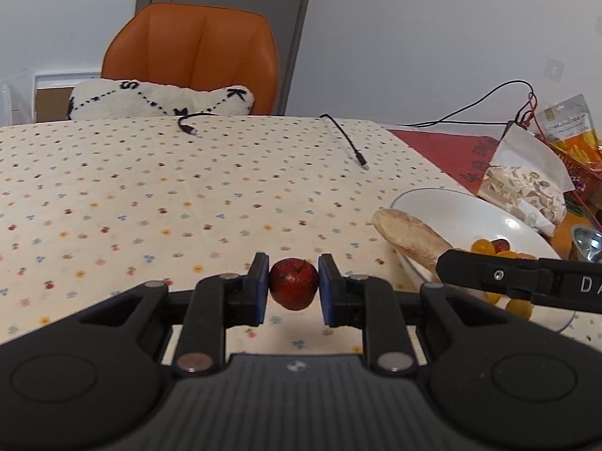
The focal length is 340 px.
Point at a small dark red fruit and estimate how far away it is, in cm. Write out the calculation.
Pixel: (293, 277)
Edge pixels: (293, 258), (293, 310)
Apparent size = 310 - 258 = 52 px
Real size: about 2.1 cm
Depth = focal length * real size / apparent size = 340 * 2.1 / 52 = 13.7 cm
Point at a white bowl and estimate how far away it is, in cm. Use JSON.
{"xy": [461, 217], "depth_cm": 34.5}
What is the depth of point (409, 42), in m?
1.138
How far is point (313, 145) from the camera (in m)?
0.494
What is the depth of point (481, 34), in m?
0.873
